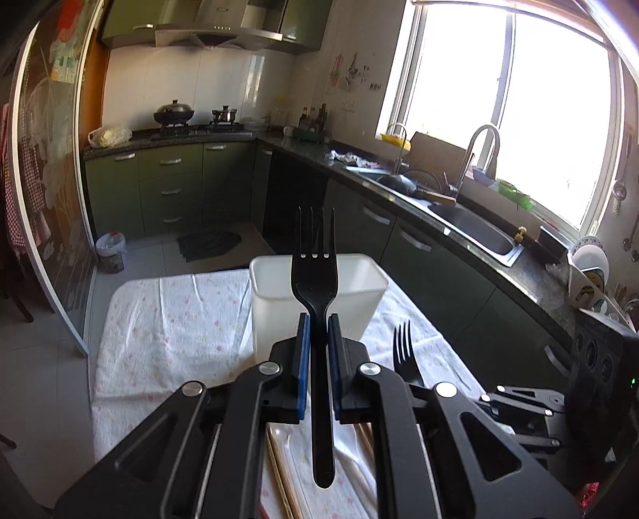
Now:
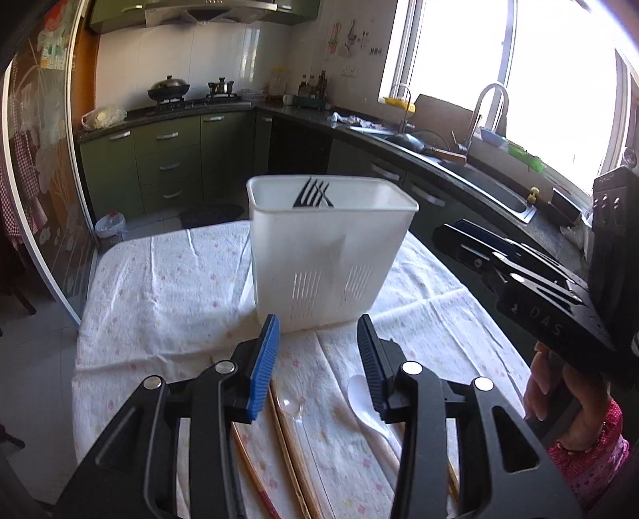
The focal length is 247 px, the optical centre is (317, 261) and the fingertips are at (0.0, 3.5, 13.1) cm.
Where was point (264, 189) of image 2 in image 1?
[263, 270]
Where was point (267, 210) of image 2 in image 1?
[266, 297]
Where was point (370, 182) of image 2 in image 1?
[352, 259]
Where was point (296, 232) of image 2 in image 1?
[288, 312]
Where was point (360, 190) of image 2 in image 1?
[342, 268]
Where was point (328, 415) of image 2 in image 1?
[311, 443]
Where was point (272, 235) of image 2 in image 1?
[269, 314]
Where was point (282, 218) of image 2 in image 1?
[278, 304]
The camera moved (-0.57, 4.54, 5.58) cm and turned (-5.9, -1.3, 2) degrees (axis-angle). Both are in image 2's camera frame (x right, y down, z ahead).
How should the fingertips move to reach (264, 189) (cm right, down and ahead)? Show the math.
In image 1: (263, 270)
Lens distortion: small
Corrected for the turn = (263, 270) rotated by (5.9, 1.3, -2) degrees = (269, 246)
Parallax in y = 246 - 189 = 57 px
Pixels from centre = 246 - 261 = -15 px
Depth = (focal length · move down - pixels from centre · move ahead) / parallax = (247 · 4.54 - (-15) · 5.58) / 57 = (1121.38 - (-83.7)) / 57 = 1205.08 / 57 = 21.1 cm
Right of the camera ≈ -4.7 cm
Down from the camera ≈ -6.5 cm
From the fingertips = (right, down, depth) - fingertips = (-4.7, -6.5, 21.1) - (0.0, 3.5, 13.1) = (-4.7, -10.0, 8.0) cm
Between the fingers? no
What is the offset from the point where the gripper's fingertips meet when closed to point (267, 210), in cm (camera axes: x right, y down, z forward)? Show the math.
In image 1: (266, 297)
Lens distortion: small
Corrected for the turn = (266, 297) rotated by (5.9, 1.3, -2) degrees = (273, 273)
Parallax in y = 273 - 210 = 63 px
Pixels from centre = 273 - 261 = 12 px
Depth = (focal length · move down - pixels from centre · move ahead) / parallax = (247 · 4.54 - 12 · 5.58) / 63 = (1121.38 - 66.96) / 63 = 1054.42 / 63 = 16.7 cm
Right of the camera ≈ -3.5 cm
Down from the camera ≈ -3.6 cm
From the fingertips = (right, down, depth) - fingertips = (-3.5, -3.6, 16.7) - (0.0, 3.5, 13.1) = (-3.5, -7.1, 3.6) cm
Between the fingers? no
